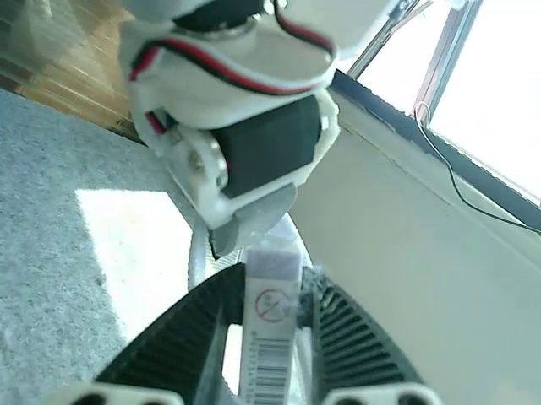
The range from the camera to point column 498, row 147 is 856 mm.
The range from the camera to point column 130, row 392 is 73 mm.
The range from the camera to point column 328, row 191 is 681 mm.
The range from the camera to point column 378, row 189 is 624 mm.
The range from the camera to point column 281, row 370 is 118 mm.
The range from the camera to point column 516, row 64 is 806 mm.
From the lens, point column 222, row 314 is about 106 mm away.
